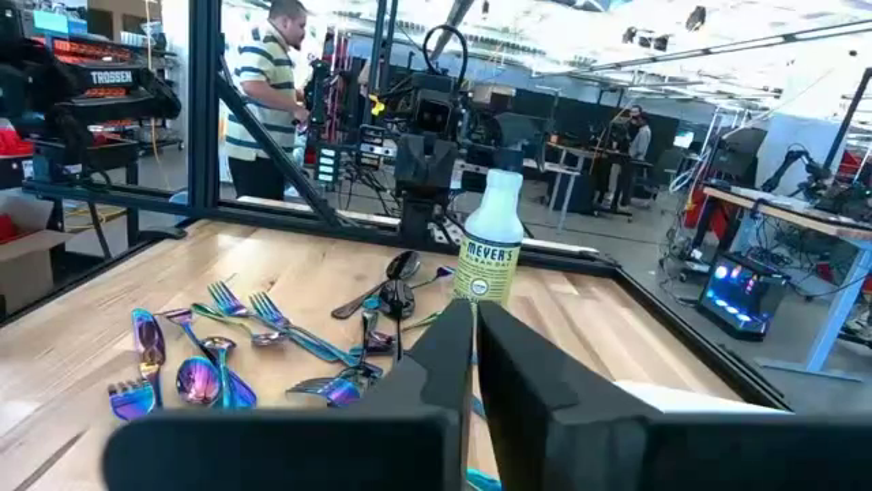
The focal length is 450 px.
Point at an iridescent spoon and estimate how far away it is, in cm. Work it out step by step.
Pixel: (198, 379)
Edges: (176, 381), (218, 381)
Apparent size = 218 - 176 = 42 px
Real size ≈ 3.2 cm
Depth = focal length · real size / apparent size = 450 · 3.2 / 42 = 34.3 cm
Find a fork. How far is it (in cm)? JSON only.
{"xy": [131, 393], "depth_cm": 32.1}
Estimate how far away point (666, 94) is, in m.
4.86
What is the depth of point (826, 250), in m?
3.05
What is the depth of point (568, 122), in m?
5.11
